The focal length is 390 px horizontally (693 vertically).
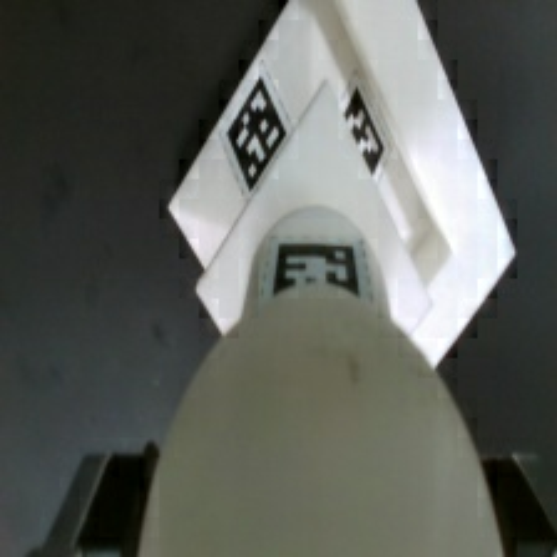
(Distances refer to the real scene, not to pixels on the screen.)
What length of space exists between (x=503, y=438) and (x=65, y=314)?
0.769 feet

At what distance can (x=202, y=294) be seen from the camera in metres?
0.13

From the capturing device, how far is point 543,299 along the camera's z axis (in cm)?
20.3

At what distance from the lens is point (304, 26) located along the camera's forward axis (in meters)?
0.16

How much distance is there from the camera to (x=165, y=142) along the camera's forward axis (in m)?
0.18

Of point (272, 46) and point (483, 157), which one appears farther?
point (483, 157)

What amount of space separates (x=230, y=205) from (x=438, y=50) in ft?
0.33

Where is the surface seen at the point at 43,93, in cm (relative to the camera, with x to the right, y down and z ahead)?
(-10.6, -4.5, 17.5)

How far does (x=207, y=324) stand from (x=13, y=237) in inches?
3.69

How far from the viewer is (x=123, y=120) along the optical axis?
0.18 m

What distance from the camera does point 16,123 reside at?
17.7 cm

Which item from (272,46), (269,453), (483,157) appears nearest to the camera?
(269,453)

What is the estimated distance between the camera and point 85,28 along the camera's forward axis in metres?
0.17

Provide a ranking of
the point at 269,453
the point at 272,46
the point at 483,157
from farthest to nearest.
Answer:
the point at 483,157 → the point at 272,46 → the point at 269,453

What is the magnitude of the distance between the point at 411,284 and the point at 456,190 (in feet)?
0.15

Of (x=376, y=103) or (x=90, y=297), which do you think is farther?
(x=90, y=297)

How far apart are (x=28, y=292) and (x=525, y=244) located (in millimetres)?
246

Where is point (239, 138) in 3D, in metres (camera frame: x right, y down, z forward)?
(-0.018, -0.033, 0.167)

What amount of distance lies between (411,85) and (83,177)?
0.15 metres

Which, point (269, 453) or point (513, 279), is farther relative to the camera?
point (513, 279)

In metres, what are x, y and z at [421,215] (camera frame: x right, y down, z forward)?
(0.064, -0.015, 0.180)

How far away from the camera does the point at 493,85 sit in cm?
18.1

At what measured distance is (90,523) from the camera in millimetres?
83
